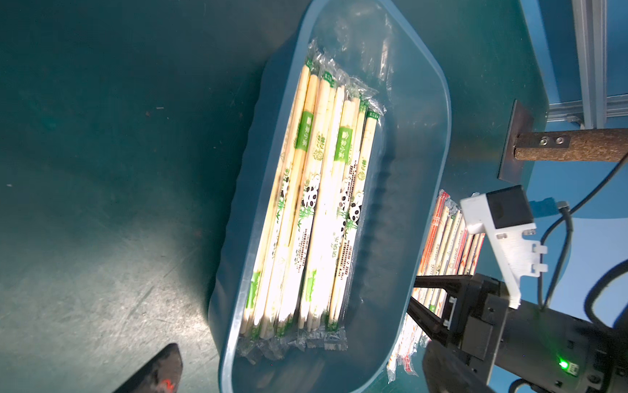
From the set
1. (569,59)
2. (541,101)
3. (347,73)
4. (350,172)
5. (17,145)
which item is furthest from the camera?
(541,101)

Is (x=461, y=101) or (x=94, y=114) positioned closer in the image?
(x=94, y=114)

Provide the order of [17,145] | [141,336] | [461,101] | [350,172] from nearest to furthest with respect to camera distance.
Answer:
1. [17,145]
2. [141,336]
3. [350,172]
4. [461,101]

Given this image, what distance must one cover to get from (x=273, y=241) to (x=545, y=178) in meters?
0.779

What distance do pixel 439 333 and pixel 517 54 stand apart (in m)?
0.488

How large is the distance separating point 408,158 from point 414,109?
42 mm

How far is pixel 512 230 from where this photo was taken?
0.198 m

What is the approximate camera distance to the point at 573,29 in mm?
453

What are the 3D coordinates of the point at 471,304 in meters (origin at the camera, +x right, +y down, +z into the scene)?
(0.130, 0.083, 0.206)

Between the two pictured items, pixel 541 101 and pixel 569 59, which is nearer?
pixel 569 59

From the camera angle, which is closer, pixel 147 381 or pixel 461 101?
pixel 147 381

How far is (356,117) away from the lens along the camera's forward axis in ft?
0.724

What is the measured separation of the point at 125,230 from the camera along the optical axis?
132mm

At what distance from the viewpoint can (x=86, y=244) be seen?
12.2cm

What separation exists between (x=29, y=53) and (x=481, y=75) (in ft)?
1.559

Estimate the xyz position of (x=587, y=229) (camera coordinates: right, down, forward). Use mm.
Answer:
(660, 74, 614)

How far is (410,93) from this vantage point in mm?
214

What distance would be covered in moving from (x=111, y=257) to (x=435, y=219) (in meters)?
0.363

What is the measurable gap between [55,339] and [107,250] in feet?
0.158

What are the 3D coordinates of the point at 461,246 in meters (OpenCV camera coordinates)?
(0.255, 0.081, 0.432)

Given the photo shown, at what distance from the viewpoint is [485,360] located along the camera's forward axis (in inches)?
7.14

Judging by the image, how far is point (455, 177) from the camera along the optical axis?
0.378 metres

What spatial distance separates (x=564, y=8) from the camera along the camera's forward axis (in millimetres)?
428
